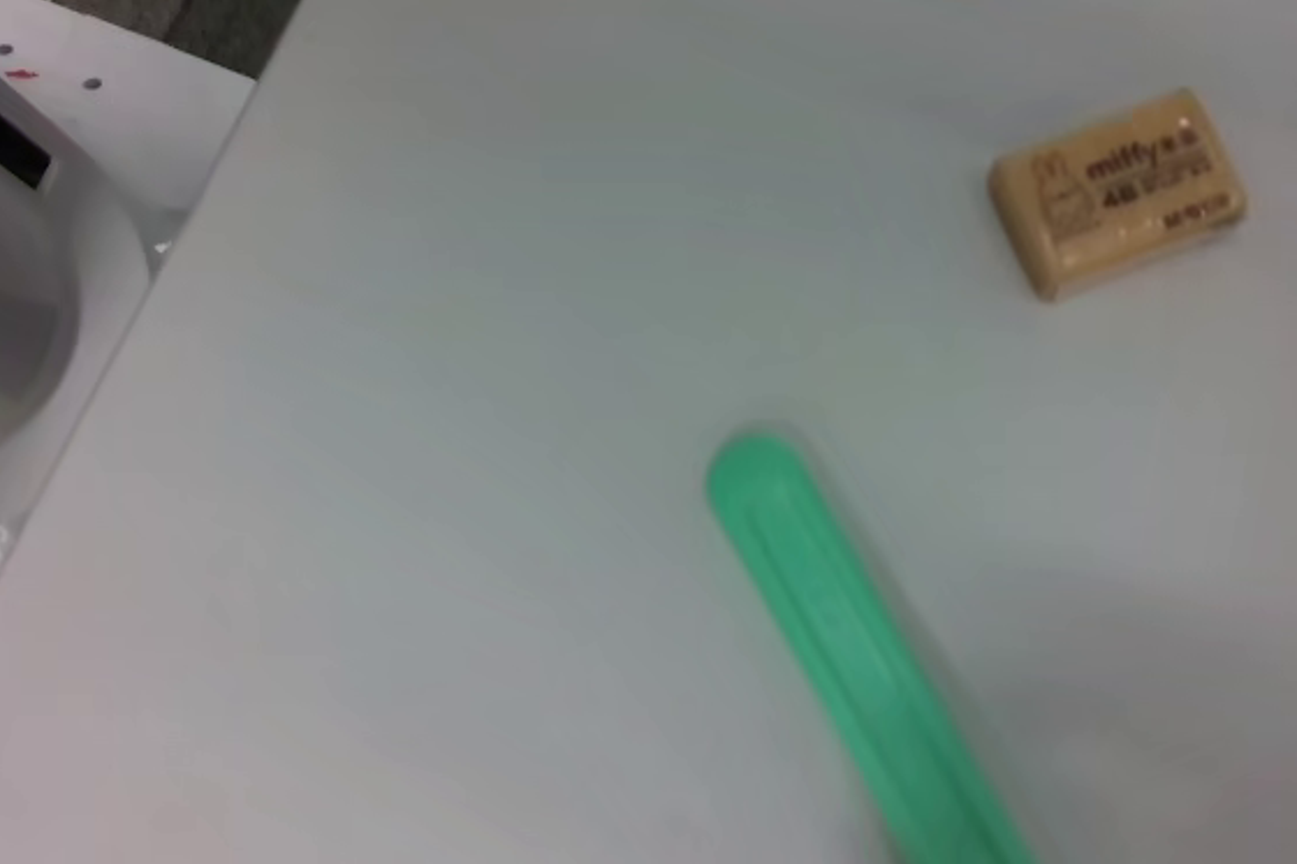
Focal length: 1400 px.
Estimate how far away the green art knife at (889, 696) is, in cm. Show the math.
Real size ≈ 1.6 cm
Edge pixels: (833, 727), (931, 673)
Size in the image = sqrt((931 - 833)^2 + (727 - 673)^2) = 112 px
Distance from the camera = focal length * real size / size in the image = 1400 * 1.6 / 112 = 20.0 cm
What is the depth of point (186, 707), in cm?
20.7
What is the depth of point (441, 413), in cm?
21.6
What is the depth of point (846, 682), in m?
0.199
